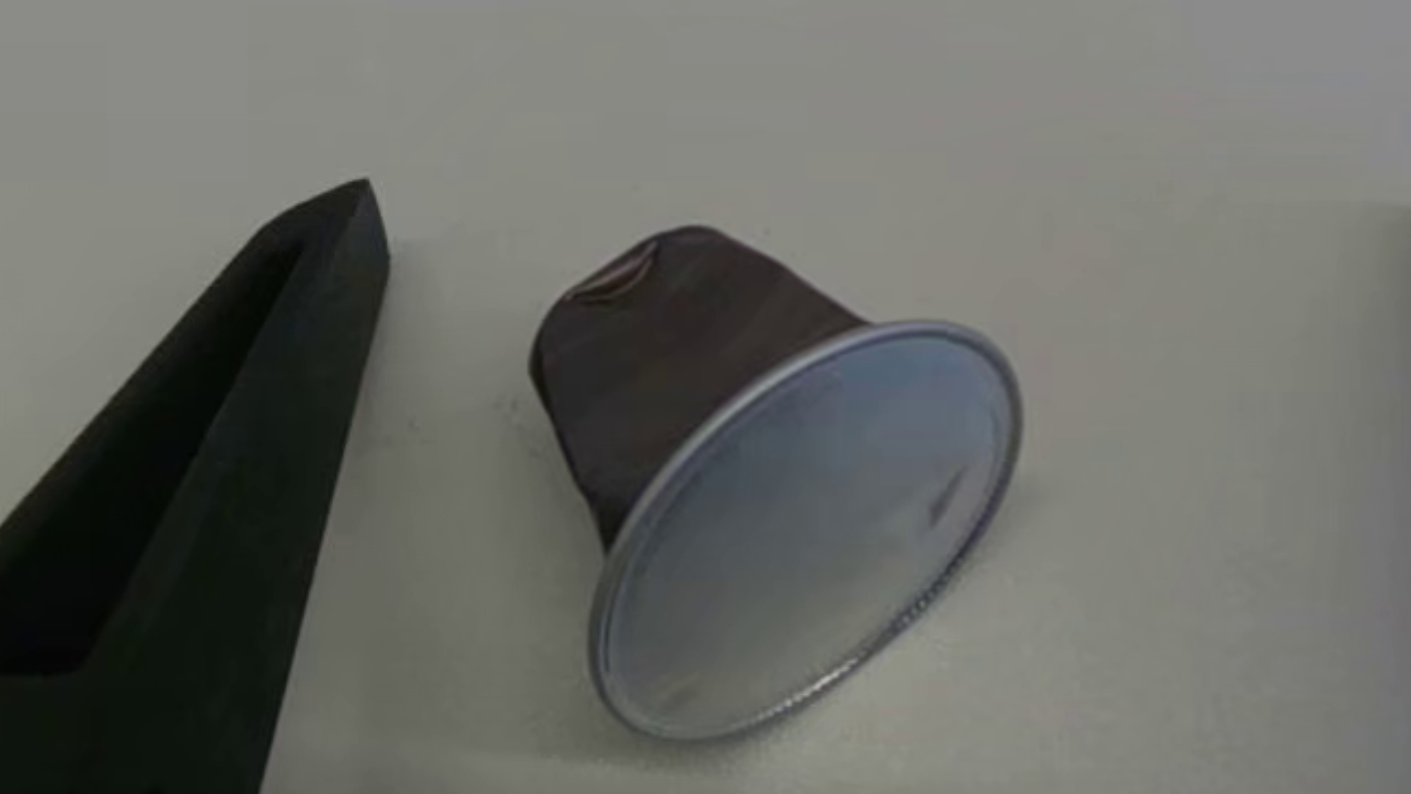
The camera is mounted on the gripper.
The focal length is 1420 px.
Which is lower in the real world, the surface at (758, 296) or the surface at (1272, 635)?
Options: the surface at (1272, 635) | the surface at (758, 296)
the surface at (1272, 635)
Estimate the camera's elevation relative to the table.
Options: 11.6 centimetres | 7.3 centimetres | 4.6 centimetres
11.6 centimetres
